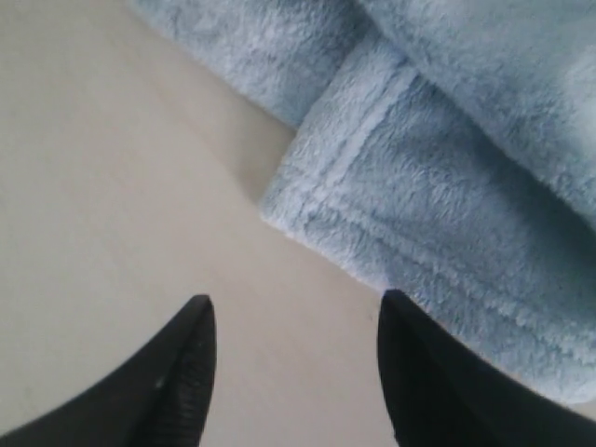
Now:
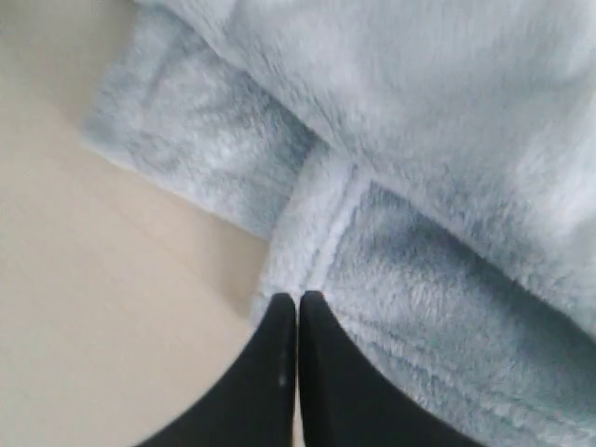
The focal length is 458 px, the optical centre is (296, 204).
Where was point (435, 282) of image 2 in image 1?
[457, 184]
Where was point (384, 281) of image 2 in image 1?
[406, 179]
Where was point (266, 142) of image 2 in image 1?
[313, 28]
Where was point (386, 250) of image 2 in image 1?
[414, 150]
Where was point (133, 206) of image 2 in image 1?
[166, 73]
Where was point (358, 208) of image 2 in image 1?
[393, 106]
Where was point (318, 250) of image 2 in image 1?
[345, 140]
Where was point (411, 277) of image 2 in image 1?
[434, 176]
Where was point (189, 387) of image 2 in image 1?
[194, 258]
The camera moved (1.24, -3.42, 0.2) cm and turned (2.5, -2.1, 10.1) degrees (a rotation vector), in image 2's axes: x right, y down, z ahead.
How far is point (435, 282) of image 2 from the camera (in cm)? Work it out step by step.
In image 1: (457, 184)
Lens distortion: small
With the camera's turn undone = (457, 184) rotated by (-2.5, 2.1, -10.1) degrees = (471, 174)
Parallax in y = 174 - 282 = -108 px
Pixels from centre = 174 - 204 = -30 px
Depth = (focal length * move down - pixels from centre * move ahead) / parallax = (458 * (-3.42) - (-30) * 0.2) / (-108) = (-1566.36 - (-6)) / (-108) = -1560.36 / (-108) = 14.4 cm
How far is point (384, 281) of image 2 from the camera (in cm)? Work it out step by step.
In image 1: (406, 179)
Lens distortion: small
With the camera's turn undone = (406, 179) rotated by (-2.5, 2.1, -10.1) degrees = (419, 178)
Parallax in y = 178 - 281 = -103 px
Pixels from centre = 178 - 204 = -26 px
Depth = (focal length * move down - pixels from centre * move ahead) / parallax = (458 * (-3.42) - (-26) * 0.2) / (-103) = (-1566.36 - (-5.2)) / (-103) = -1561.16 / (-103) = 15.2 cm
